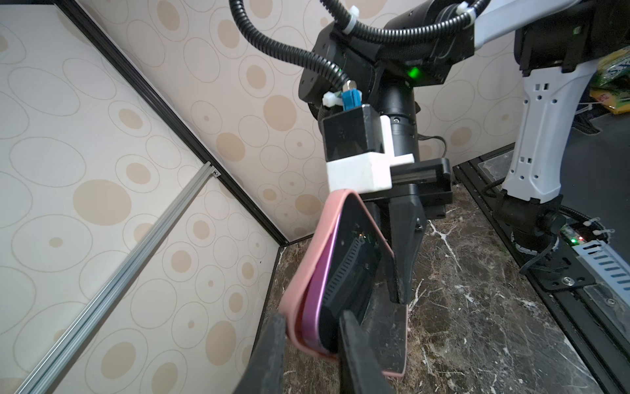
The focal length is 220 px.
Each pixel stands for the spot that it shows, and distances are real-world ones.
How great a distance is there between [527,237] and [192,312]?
799mm

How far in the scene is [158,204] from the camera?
61.7cm

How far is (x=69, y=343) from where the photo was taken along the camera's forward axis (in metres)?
0.386

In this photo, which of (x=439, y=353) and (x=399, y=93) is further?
(x=439, y=353)

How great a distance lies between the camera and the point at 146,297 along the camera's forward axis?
1.713 feet

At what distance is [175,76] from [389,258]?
78.5 cm

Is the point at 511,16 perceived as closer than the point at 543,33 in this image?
Yes

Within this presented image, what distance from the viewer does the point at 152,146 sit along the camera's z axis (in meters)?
0.656

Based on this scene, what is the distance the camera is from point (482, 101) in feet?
1.988

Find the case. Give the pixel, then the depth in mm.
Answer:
(327, 222), 102 mm

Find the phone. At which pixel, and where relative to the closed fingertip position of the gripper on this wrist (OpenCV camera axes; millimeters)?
(355, 260), offset (23, -21, 18)

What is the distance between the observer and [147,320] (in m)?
0.510

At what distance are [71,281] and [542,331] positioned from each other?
0.864 m

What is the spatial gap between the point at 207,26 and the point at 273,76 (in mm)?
196

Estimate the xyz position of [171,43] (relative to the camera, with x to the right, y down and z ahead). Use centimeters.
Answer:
(-39.0, -39.8, 61.1)

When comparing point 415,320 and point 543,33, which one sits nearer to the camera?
point 543,33

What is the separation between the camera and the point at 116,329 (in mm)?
460

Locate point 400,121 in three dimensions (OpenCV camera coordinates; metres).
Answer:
(0.085, -0.067, 0.211)

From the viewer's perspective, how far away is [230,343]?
66.3 centimetres
